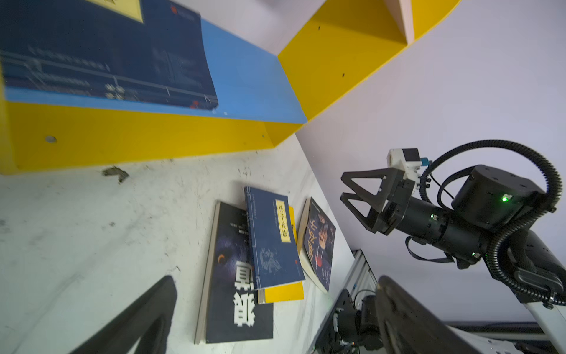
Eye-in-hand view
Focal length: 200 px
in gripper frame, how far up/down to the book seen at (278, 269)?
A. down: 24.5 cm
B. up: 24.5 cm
A
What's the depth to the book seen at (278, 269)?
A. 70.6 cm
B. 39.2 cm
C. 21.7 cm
B
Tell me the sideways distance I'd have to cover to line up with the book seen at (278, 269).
Right: 0.4 cm
